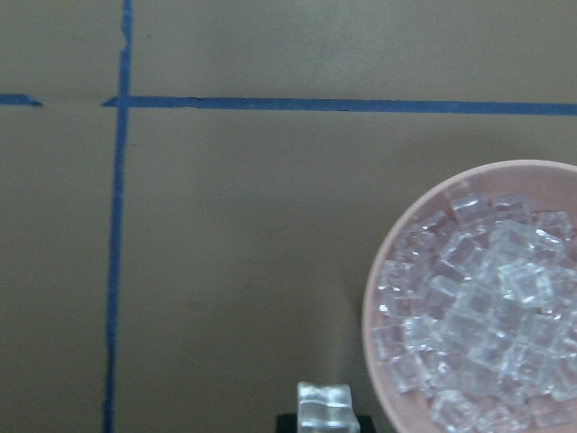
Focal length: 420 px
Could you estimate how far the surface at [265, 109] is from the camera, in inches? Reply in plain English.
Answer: The surface at [265, 109] is at a depth of 14 inches.
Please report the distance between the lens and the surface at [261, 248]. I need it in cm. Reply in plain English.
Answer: The camera is separated from the surface at [261, 248] by 35 centimeters.
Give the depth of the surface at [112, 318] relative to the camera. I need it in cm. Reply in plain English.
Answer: The range from the camera to the surface at [112, 318] is 35 centimeters.
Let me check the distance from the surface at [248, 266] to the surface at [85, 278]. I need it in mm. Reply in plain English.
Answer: The segment joining the surface at [248, 266] and the surface at [85, 278] has a length of 141 millimeters.
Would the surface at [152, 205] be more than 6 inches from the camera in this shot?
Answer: Yes.
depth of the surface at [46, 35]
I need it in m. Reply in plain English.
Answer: The range from the camera to the surface at [46, 35] is 0.37 meters.
